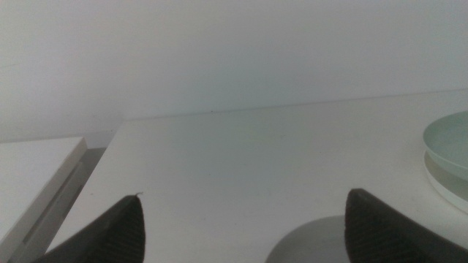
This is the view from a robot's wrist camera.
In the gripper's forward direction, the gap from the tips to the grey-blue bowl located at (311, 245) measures 6.8 inches.
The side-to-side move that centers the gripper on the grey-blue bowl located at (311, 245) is 2.9 inches right.
